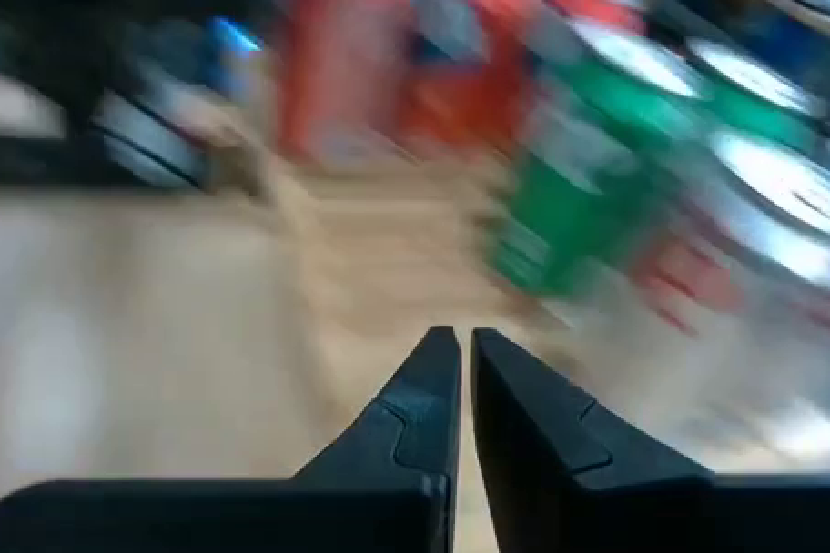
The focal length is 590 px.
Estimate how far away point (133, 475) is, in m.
0.346
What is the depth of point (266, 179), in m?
0.318
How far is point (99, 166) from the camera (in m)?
0.512
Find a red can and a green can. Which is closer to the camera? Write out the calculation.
Red can: at (470, 73), depth ≈ 33.4 cm
Green can: at (612, 133), depth ≈ 23.9 cm
Depths: 23.9 < 33.4
Closer: green can
